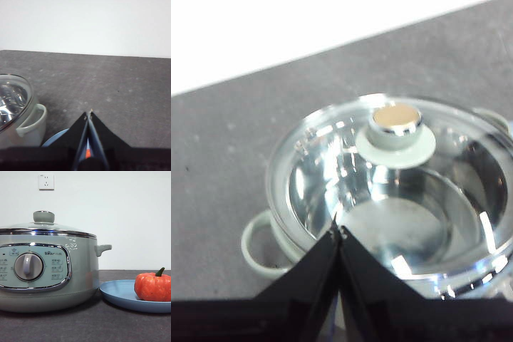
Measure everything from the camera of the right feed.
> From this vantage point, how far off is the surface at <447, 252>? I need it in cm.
35.0 centimetres.
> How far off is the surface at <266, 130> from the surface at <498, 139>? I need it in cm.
40.9 centimetres.
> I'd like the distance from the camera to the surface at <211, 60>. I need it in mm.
721 millimetres.
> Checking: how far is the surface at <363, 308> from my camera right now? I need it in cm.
7.7 centimetres.
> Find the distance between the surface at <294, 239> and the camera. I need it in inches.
10.3 inches.
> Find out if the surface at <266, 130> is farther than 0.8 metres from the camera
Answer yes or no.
No.
